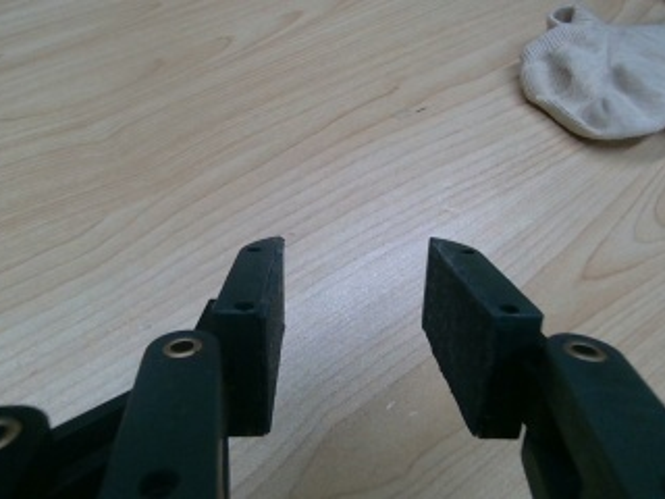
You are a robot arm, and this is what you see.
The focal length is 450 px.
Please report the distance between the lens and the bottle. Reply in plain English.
I can't tell, because I don't see any bottle.
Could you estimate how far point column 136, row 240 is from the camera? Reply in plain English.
The camera is separated from point column 136, row 240 by 0.173 m.
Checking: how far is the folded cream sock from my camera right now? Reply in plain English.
The depth of the folded cream sock is 0.234 m.
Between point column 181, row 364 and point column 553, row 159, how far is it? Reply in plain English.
The vector from point column 553, row 159 to point column 181, row 364 has a length of 0.194 m.
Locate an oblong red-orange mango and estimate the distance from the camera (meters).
I can't tell, because I don't see any oblong red-orange mango.
